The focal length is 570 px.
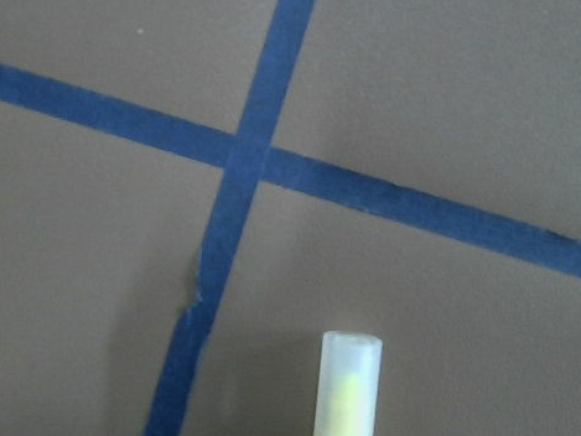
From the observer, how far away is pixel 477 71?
0.159 m

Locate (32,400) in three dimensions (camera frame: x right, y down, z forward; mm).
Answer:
(-73, 52, 165)

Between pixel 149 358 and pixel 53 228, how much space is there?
1.80 inches

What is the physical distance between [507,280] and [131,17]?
0.425ft

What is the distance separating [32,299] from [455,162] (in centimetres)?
12.5

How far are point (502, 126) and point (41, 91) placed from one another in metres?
0.131

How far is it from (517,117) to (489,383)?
75 mm

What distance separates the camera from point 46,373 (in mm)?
165

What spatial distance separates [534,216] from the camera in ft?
0.523

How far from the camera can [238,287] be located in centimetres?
16.3

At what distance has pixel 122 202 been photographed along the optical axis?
16.3cm

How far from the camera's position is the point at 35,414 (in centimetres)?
16.5

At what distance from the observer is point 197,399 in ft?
0.537

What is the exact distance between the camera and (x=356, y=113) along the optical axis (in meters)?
0.160

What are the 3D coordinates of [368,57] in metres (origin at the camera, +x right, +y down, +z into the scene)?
(0.022, -0.045, 0.160)

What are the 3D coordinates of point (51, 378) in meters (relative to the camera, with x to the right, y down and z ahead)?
(-0.068, 0.045, 0.165)

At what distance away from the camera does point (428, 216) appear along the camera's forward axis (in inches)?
6.32

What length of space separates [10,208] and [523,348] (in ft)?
0.491
